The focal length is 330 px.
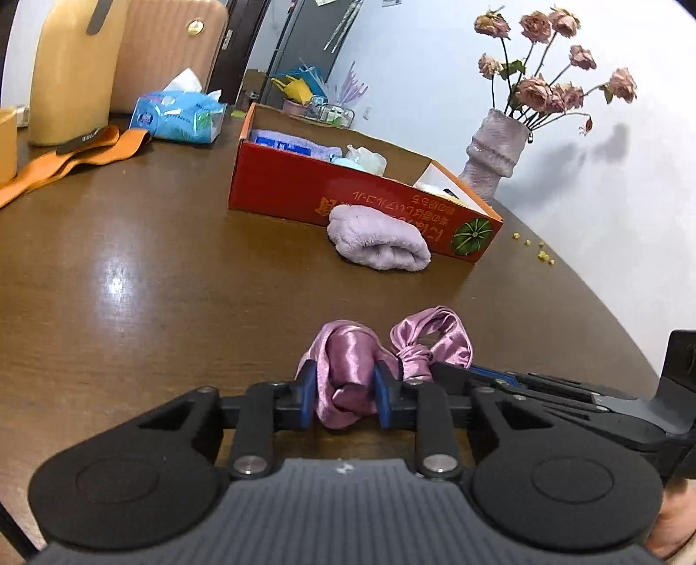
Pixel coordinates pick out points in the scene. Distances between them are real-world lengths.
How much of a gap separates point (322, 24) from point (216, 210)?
306.4cm

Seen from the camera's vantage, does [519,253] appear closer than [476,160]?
Yes

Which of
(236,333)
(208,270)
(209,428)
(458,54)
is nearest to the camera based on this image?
(209,428)

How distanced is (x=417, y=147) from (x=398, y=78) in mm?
577

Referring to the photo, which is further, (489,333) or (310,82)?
(310,82)

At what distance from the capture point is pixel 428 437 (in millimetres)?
70

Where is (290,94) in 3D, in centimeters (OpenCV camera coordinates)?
(-49.0, -169.5, 242.6)

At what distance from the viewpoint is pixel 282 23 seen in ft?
10.716

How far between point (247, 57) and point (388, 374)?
491.0cm

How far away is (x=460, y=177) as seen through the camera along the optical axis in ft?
2.574

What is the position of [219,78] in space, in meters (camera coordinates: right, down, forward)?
(-1.795, -2.971, 3.600)

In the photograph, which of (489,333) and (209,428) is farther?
(489,333)

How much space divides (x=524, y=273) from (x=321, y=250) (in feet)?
1.218

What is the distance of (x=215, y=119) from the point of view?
1.281 ft

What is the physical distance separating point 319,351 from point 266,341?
0.187ft

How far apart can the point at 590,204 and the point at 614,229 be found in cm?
10.2

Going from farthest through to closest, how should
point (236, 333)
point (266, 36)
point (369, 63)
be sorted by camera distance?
point (266, 36), point (369, 63), point (236, 333)

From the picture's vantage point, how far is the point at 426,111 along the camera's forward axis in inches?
52.04

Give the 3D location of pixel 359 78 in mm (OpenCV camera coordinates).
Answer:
(93, -1563, 2024)

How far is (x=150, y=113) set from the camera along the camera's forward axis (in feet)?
1.123

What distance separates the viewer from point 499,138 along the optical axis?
0.665 meters

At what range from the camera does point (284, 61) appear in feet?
7.923

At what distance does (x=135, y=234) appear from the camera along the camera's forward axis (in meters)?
0.218
